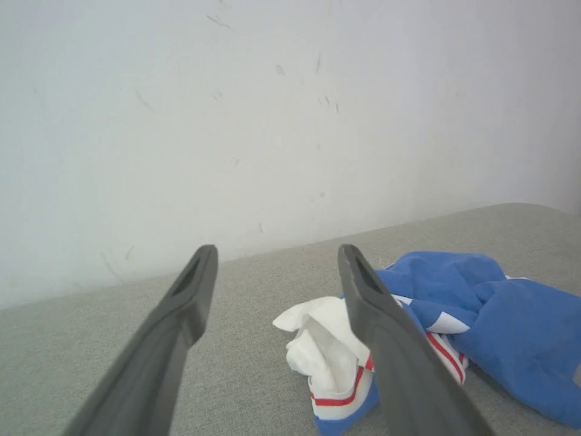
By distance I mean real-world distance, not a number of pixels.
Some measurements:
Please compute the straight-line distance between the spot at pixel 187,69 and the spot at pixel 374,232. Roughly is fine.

39 cm

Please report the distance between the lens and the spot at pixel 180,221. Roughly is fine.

52 cm

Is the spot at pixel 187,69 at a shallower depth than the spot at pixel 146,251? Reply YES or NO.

YES

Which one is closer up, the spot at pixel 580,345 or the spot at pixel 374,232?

The spot at pixel 580,345

